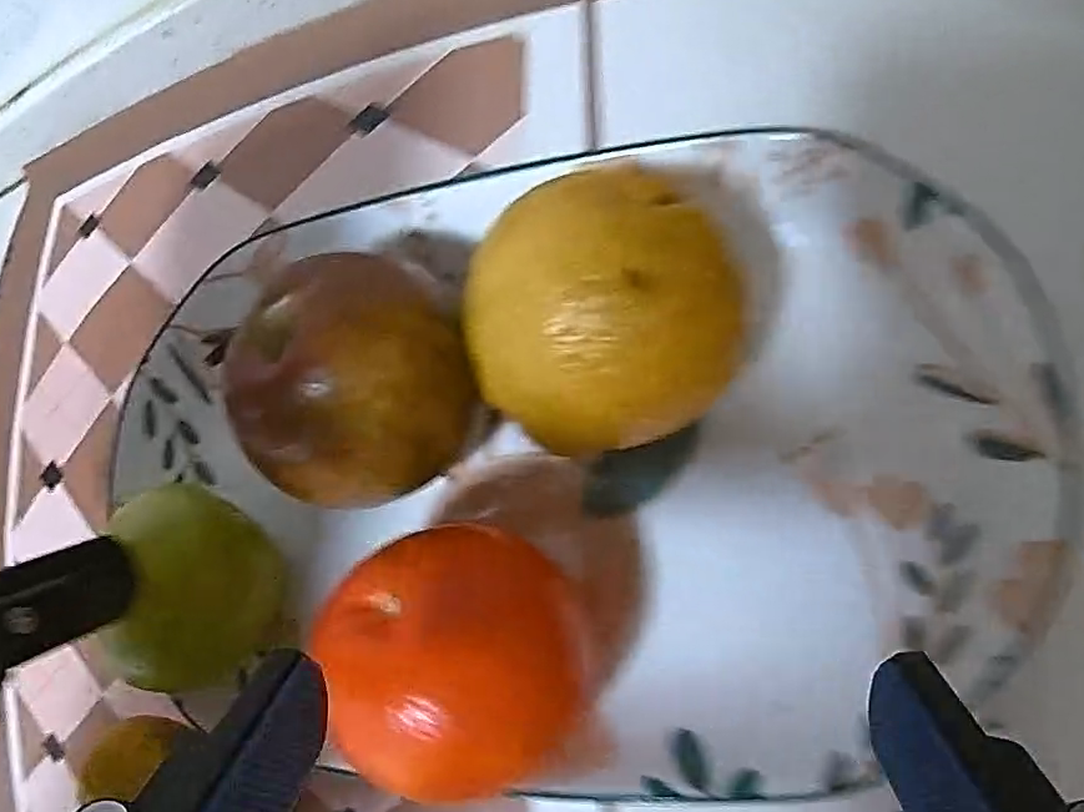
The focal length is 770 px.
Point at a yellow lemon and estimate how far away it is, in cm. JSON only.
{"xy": [603, 303], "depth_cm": 14.2}
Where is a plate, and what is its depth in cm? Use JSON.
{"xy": [873, 495], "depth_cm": 17.5}
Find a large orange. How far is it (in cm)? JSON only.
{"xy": [450, 647], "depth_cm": 14.5}
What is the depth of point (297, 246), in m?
0.219
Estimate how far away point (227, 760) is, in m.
0.082
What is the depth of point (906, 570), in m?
0.168
